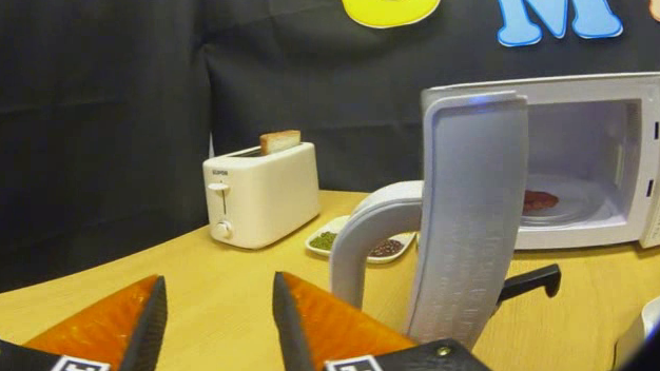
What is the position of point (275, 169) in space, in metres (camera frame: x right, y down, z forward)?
(-0.084, -0.029, 0.536)

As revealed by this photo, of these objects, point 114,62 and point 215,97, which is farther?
point 215,97

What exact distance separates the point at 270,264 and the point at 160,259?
0.635 feet

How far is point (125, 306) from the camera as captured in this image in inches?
4.22

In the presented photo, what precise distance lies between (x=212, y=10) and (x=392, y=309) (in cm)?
108.4

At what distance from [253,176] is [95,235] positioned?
565 millimetres

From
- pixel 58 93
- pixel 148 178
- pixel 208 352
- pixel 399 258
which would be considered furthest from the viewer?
pixel 148 178

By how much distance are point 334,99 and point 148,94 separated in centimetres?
51.8

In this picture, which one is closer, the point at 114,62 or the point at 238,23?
the point at 114,62

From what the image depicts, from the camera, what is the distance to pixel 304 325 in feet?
0.372

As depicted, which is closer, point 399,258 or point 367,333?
point 367,333

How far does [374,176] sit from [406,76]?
0.296 metres

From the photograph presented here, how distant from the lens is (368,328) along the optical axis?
0.112m

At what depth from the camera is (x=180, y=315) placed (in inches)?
14.47

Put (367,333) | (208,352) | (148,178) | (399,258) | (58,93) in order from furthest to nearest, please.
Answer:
1. (148,178)
2. (58,93)
3. (399,258)
4. (208,352)
5. (367,333)

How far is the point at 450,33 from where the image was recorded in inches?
28.78

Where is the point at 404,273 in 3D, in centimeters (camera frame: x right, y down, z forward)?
(10.2, 13.1, 43.7)

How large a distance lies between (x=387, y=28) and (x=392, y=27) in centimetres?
1.4

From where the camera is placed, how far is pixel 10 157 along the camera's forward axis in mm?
528

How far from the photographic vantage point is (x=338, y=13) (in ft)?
2.684

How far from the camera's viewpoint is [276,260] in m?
0.506

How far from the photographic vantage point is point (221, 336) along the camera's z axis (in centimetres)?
33.1

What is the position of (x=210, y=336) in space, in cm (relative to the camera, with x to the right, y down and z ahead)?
(-11.6, 19.5, 33.0)
